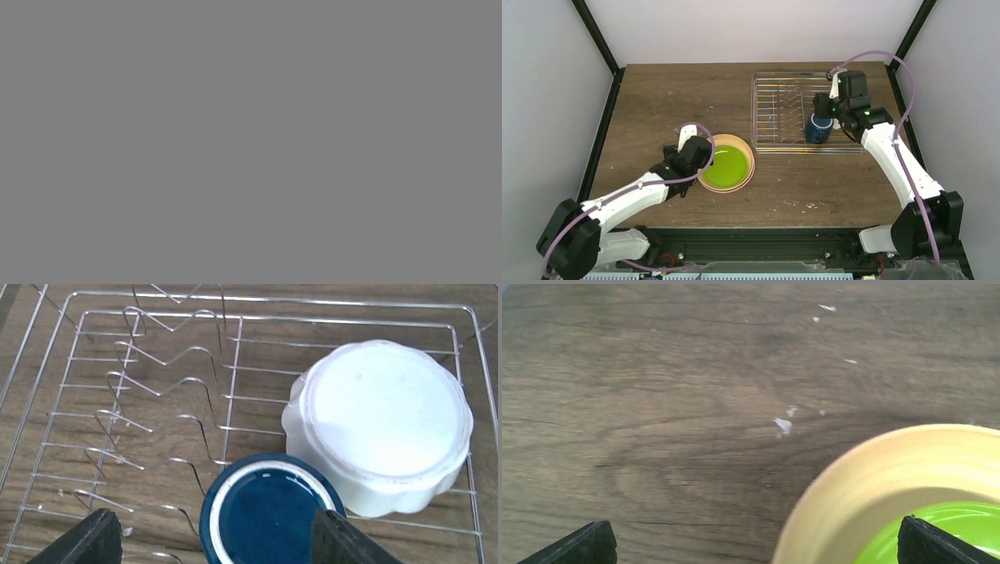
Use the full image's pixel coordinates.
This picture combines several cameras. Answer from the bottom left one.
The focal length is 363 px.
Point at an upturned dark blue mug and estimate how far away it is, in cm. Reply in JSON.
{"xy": [272, 529], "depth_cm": 20.1}
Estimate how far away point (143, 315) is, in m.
0.410
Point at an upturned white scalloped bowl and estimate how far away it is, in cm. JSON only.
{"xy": [383, 423], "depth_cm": 25.8}
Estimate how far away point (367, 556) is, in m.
0.066
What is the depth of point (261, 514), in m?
0.205
